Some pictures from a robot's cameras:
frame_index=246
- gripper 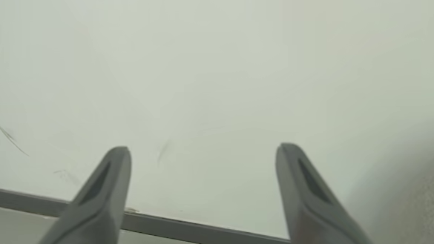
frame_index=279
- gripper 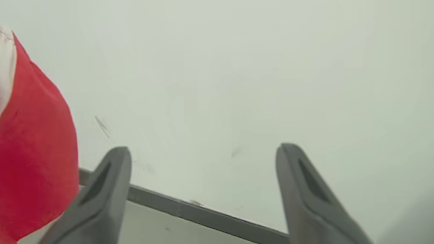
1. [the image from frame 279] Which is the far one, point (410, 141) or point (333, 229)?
point (410, 141)
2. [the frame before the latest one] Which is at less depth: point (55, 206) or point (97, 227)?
point (97, 227)
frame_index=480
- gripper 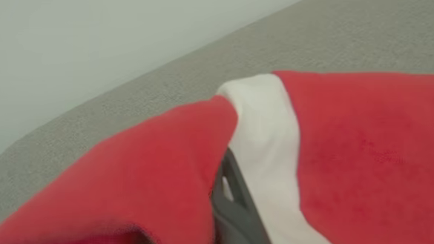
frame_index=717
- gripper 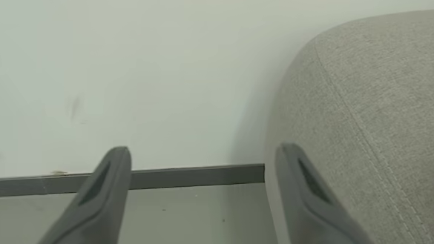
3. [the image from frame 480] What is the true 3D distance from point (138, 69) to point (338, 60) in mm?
approximately 245 millimetres
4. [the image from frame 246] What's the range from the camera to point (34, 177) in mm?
approximately 598 millimetres
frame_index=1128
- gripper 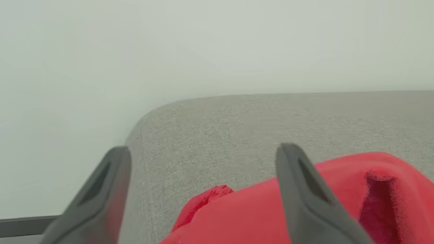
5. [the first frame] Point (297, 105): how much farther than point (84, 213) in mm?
approximately 349 millimetres
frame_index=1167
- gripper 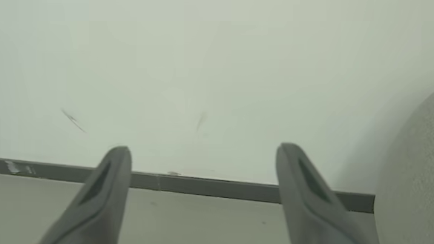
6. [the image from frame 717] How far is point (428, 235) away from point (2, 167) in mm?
approximately 636 millimetres
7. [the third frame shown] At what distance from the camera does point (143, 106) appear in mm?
approximately 354 millimetres
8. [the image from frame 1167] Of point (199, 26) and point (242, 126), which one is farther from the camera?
point (242, 126)
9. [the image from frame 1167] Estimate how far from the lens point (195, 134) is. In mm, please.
approximately 647 millimetres
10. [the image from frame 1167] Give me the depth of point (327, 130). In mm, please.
approximately 593 millimetres
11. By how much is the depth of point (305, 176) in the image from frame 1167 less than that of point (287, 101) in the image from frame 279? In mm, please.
413 millimetres
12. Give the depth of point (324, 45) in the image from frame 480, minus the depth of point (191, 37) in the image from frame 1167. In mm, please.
-160 millimetres
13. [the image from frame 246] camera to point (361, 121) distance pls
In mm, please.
approximately 423 millimetres
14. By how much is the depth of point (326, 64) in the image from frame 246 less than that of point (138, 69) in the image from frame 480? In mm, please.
78 millimetres
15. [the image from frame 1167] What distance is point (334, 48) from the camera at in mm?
approximately 511 millimetres
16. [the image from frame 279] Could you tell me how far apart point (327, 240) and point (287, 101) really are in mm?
approximately 443 millimetres
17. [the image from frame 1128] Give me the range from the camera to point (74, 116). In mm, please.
approximately 554 millimetres
